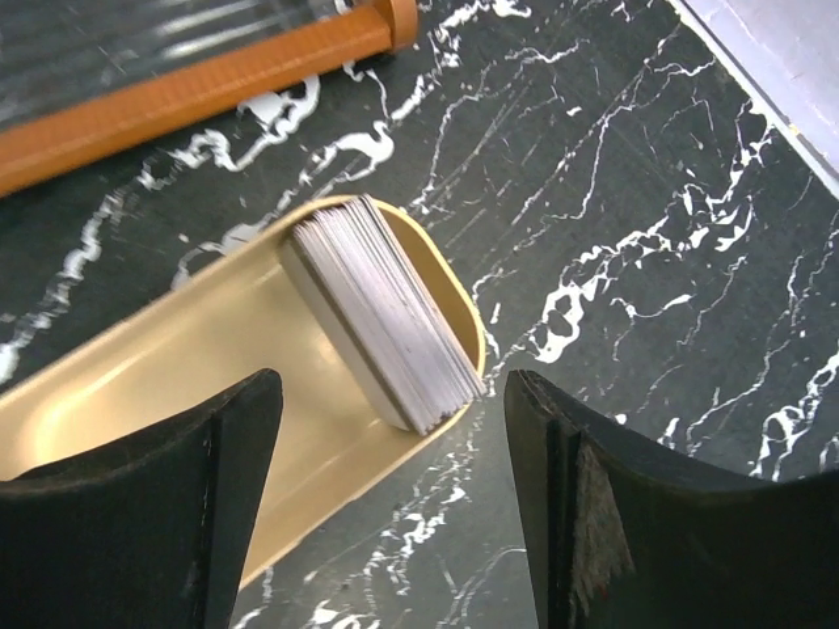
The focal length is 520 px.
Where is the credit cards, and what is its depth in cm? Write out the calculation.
Location: (384, 315)
Endpoints: (314, 213), (446, 418)
Span in the image = √((446 − 314)² + (418 − 213)²) = 244 px
Physical span ≈ 8.7 cm
Depth = focal length × physical span ÷ span in the image = 520 × 8.7 ÷ 244 = 18.5 cm
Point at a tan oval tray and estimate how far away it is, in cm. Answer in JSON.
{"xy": [157, 354], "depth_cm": 21.4}
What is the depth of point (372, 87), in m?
0.241
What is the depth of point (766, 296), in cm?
29.8
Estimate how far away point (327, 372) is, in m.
0.231
